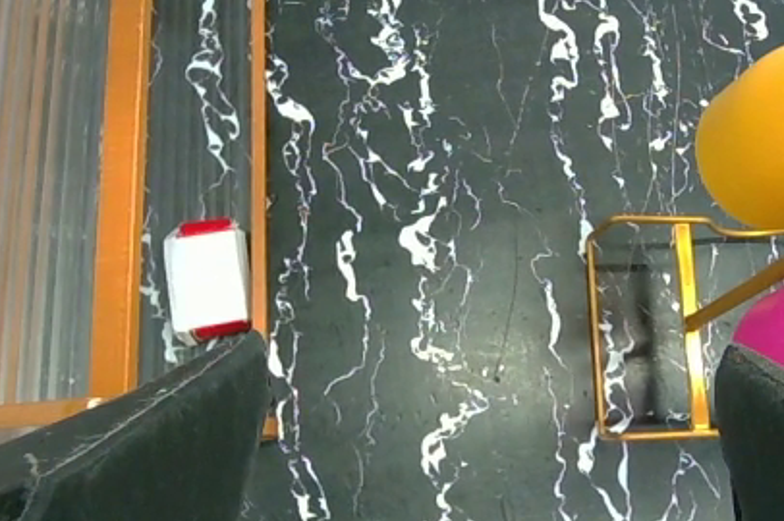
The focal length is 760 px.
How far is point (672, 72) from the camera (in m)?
0.619
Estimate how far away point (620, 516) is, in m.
0.519
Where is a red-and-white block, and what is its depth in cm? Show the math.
Pixel: (207, 253)
Opposite edges: (169, 285), (247, 277)
Size in pixels = √((247 - 169)² + (285 - 277)²) = 78 px
Real size ≈ 5.3 cm
Depth = focal length × real size / size in pixels = 760 × 5.3 / 78 = 51.6 cm
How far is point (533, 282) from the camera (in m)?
0.557
